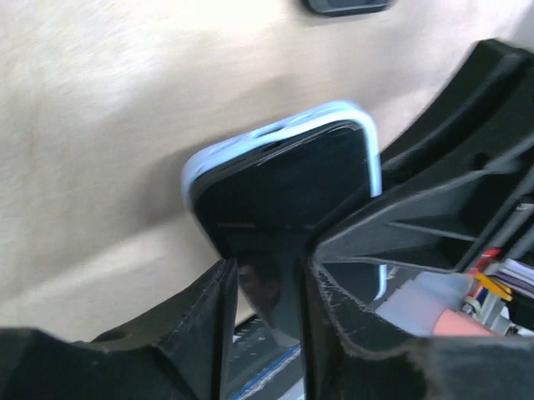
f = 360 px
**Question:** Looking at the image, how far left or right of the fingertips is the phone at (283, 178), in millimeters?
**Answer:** 6 mm right

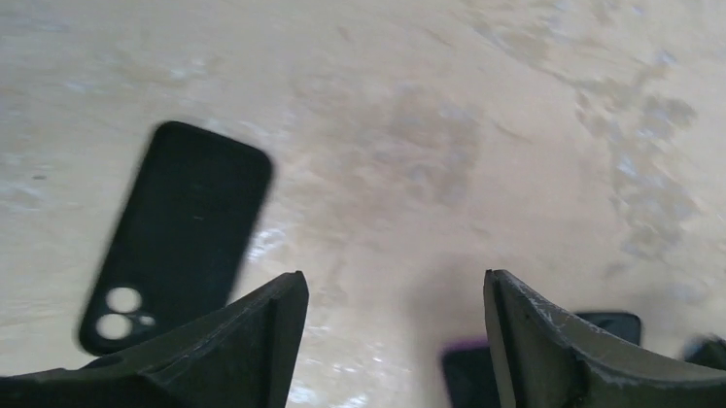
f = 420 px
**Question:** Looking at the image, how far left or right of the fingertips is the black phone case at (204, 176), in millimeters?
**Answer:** 128 mm left

